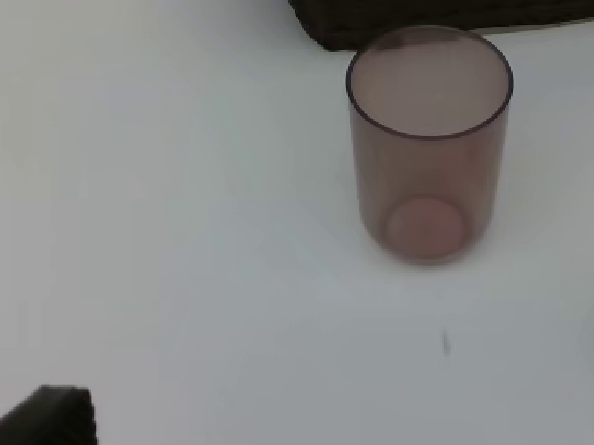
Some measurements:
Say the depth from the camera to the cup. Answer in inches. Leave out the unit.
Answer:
16.9
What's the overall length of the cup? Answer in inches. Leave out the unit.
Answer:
4.3
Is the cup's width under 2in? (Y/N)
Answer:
N
